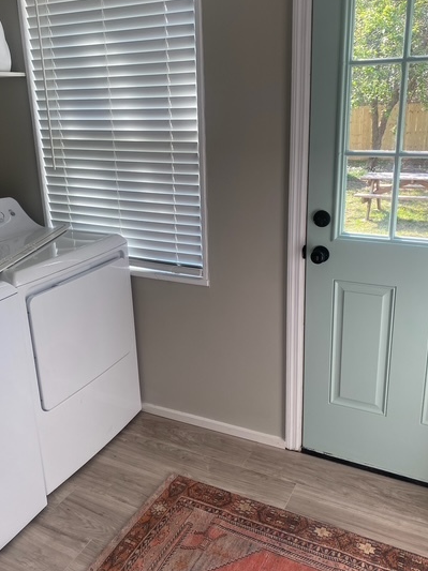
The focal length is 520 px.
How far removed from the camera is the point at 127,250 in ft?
7.94

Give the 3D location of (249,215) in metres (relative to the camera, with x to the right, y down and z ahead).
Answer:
(0.15, -0.29, 2.15)

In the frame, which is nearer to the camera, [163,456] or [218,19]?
[218,19]

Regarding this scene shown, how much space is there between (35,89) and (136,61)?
585mm

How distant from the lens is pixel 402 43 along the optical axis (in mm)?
1732

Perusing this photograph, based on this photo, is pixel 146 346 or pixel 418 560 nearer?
pixel 418 560

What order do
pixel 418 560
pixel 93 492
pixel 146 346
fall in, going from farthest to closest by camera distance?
pixel 146 346
pixel 93 492
pixel 418 560

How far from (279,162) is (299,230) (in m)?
0.28

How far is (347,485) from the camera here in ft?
7.11

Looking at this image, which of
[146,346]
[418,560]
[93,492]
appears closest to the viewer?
[418,560]

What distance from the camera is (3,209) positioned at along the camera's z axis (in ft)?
7.97

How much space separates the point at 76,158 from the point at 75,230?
349 mm

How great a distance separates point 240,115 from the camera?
204 centimetres

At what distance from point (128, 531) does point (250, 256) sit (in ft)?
3.87

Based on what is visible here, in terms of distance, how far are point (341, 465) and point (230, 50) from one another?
1797 mm

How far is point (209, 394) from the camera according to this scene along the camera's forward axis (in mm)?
2510

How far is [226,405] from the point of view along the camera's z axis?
248 cm

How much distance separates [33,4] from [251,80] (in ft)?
3.61

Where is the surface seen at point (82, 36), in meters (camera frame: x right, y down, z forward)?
(-0.58, -1.09, 2.22)

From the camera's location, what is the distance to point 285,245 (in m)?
2.12

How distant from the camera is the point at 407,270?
193 cm

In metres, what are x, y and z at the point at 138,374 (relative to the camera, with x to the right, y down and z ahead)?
(-0.39, 0.46, 2.66)
